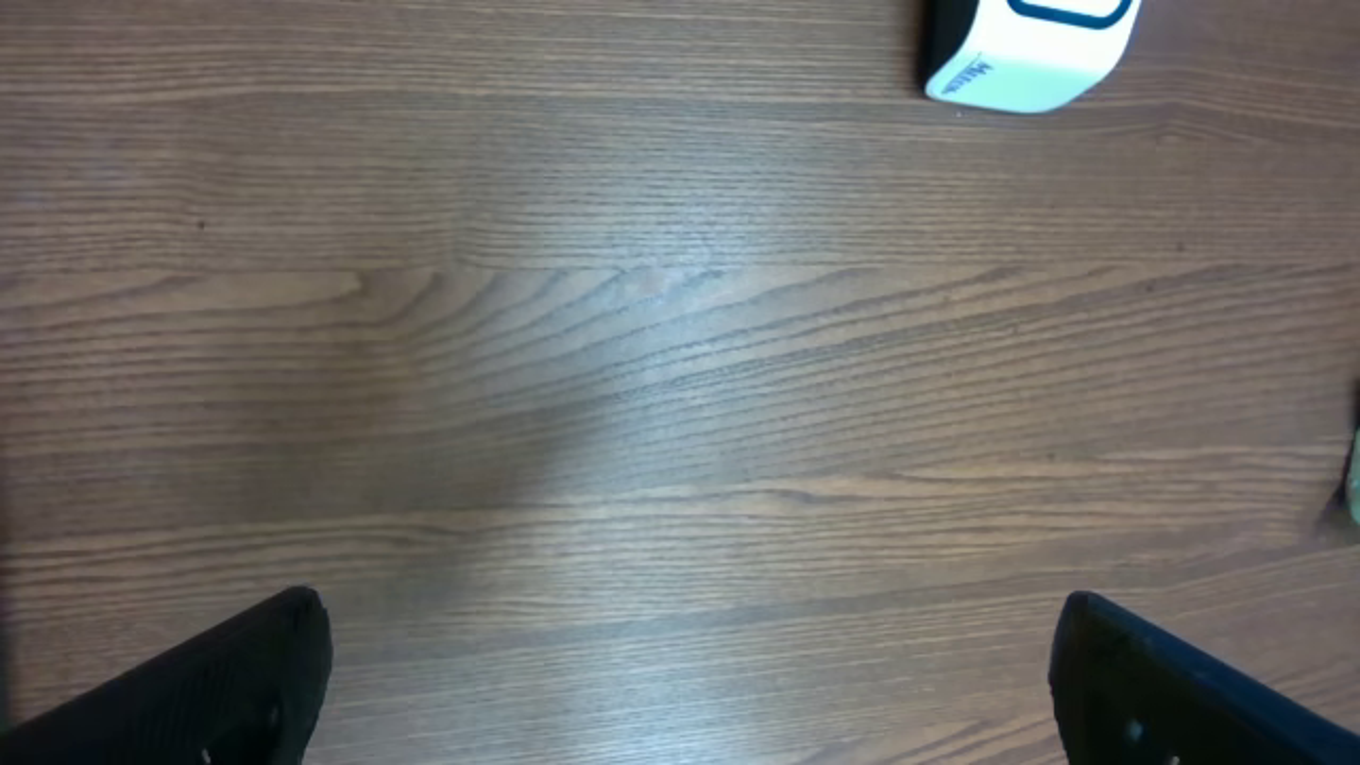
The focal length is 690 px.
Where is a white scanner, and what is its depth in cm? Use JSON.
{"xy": [1023, 54], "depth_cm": 34.6}
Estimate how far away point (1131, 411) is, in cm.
44.3
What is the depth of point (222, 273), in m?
0.326
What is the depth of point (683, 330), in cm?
37.6
